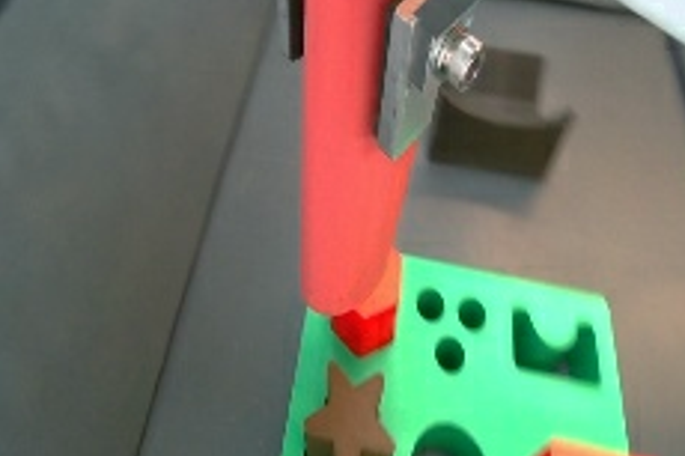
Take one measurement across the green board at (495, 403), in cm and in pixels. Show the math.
True size ≈ 23.1 cm
Opposite edges: (293, 403), (620, 403)
Apparent size = 620 - 293 = 327 px
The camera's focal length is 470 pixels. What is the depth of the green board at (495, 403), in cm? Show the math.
Distance = focal length × true size / apparent size = 470 × 23.1 / 327 = 33.2 cm
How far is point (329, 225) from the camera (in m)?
0.196
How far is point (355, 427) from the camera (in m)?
0.272
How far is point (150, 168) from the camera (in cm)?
41.6
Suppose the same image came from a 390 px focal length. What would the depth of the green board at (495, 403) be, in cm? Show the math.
Distance = focal length × true size / apparent size = 390 × 23.1 / 327 = 27.6 cm
